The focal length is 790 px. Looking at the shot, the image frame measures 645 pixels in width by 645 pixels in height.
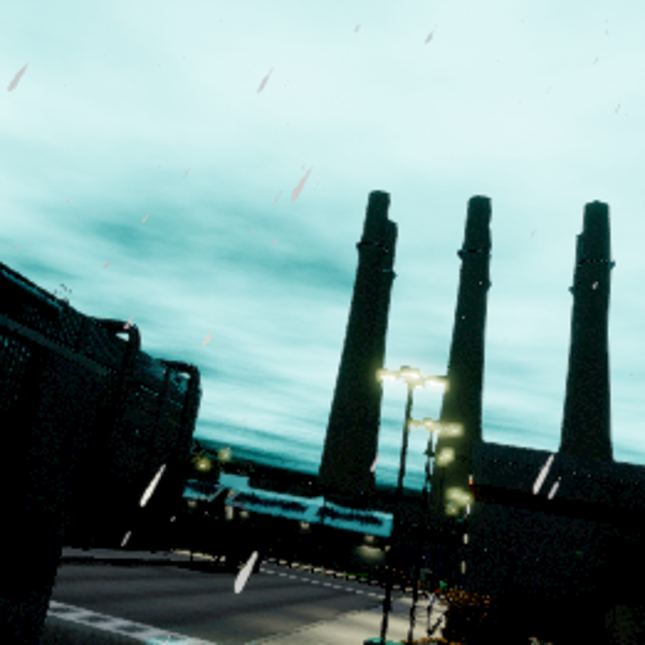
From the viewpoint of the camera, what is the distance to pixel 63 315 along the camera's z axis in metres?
50.3

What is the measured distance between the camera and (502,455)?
4934 centimetres

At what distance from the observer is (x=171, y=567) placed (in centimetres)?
5957

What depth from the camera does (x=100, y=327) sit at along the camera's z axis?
56022 mm

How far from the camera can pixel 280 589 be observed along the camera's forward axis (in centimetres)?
6034

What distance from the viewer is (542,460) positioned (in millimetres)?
48916

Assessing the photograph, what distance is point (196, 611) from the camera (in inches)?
1443

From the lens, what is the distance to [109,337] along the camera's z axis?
57663 millimetres

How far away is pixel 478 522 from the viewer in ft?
160
